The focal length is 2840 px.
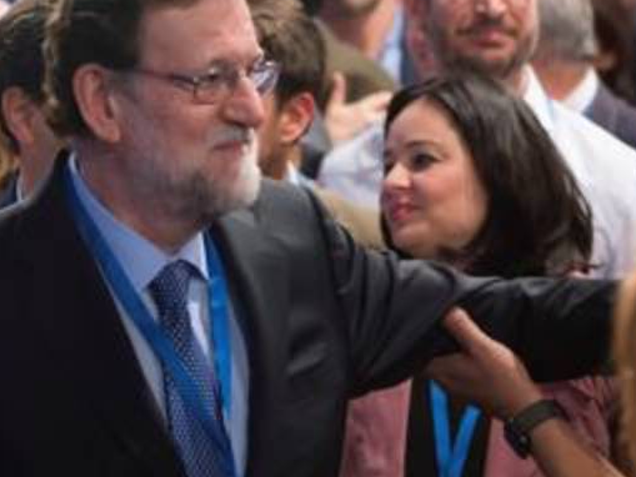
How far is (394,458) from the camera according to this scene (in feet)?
15.0

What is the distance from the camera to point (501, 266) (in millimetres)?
4789

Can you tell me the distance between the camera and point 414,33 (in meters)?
6.70

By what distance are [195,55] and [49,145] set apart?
1.11m

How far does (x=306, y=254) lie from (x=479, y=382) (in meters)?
0.34

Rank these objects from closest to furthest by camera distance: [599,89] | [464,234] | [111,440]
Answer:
[111,440]
[464,234]
[599,89]

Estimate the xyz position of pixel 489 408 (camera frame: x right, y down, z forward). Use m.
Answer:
(0.24, 0.24, 4.06)

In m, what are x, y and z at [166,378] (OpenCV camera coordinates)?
(-0.20, 0.18, 3.70)

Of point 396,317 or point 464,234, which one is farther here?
point 464,234

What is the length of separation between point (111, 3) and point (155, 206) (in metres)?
0.28

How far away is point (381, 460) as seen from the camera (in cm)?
457

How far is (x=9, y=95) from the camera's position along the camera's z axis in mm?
4860

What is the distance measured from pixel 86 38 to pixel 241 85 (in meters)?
0.22

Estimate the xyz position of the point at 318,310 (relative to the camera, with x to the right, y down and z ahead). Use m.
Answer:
(0.00, 0.10, 3.84)

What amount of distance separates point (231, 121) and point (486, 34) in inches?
105

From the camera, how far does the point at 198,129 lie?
3775 millimetres

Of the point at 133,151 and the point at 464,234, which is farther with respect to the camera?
the point at 464,234

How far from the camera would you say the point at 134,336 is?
147 inches

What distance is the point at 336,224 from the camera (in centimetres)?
400

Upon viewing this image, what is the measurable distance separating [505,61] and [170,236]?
2709 mm

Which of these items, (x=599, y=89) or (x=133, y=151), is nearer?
(x=133, y=151)

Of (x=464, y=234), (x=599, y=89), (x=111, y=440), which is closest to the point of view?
(x=111, y=440)

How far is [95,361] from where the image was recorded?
365cm
